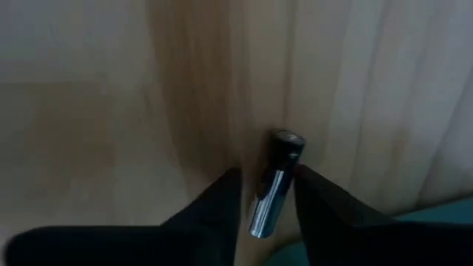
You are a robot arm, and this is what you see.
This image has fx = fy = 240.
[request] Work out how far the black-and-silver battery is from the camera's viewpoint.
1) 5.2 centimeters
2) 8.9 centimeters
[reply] 2) 8.9 centimeters
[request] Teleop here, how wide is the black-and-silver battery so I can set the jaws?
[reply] 1.1 centimeters
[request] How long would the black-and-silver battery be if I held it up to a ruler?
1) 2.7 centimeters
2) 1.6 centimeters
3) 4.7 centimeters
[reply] 3) 4.7 centimeters
